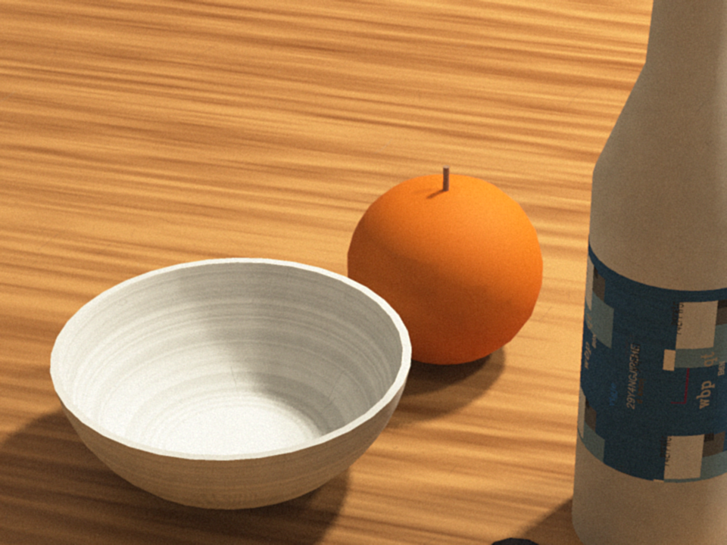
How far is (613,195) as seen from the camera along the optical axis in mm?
625

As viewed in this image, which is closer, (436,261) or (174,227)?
(436,261)

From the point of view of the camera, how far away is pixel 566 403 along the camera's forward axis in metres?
0.77

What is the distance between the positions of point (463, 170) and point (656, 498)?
0.960 ft

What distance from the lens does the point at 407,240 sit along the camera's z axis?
2.481ft

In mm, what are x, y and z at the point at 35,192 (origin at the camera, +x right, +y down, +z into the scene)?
(-149, -36, 915)

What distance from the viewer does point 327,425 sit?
75.1 cm

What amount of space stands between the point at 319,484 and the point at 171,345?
0.341 feet

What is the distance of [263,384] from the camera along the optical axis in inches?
30.39

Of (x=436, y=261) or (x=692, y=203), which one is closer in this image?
(x=692, y=203)

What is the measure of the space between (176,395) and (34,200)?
18.2 centimetres

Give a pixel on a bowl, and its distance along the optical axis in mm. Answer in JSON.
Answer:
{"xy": [232, 378], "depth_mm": 773}

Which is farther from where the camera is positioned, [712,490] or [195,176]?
[195,176]

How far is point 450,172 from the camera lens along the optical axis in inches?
36.55

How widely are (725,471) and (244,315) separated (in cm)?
20.5

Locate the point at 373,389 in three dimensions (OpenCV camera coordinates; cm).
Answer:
(0.4, 4.3, 74.2)

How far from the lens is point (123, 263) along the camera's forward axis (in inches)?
33.95

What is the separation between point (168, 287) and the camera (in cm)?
76.9
